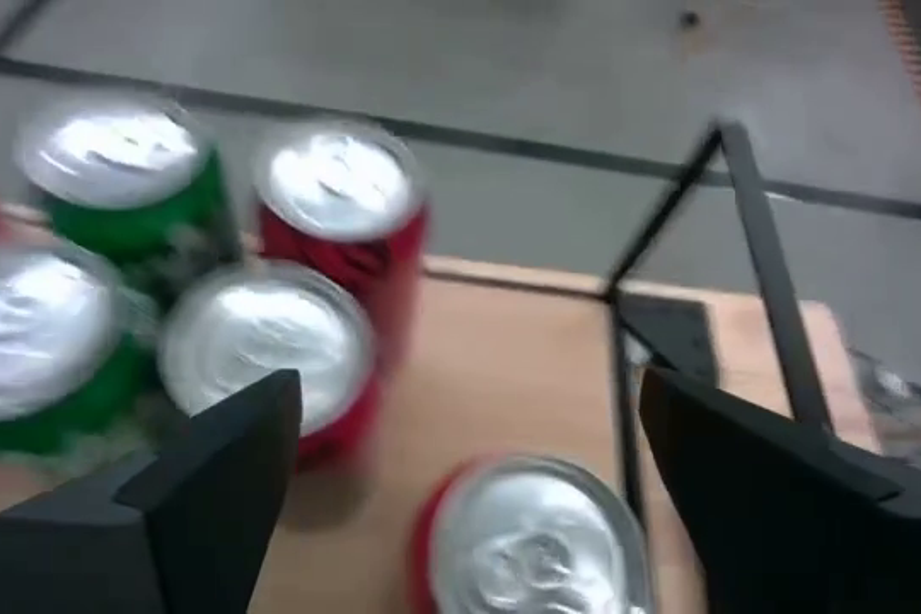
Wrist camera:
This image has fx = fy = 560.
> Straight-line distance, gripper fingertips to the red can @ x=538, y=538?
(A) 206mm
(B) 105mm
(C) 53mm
(C) 53mm
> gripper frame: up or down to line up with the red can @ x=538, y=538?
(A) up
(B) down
(B) down
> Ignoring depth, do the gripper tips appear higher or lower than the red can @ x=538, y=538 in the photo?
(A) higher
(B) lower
(A) higher
